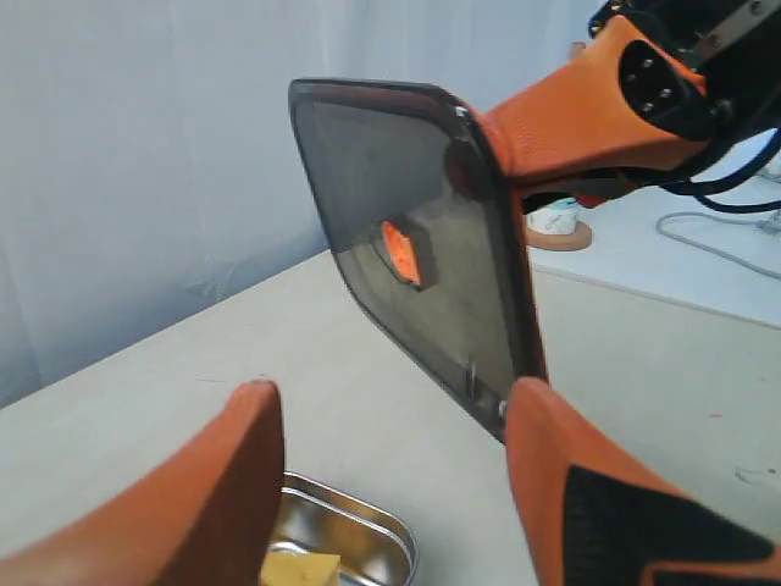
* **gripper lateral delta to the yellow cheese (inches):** left by 2.9
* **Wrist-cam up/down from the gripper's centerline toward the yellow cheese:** down
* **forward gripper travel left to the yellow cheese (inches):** 8.5
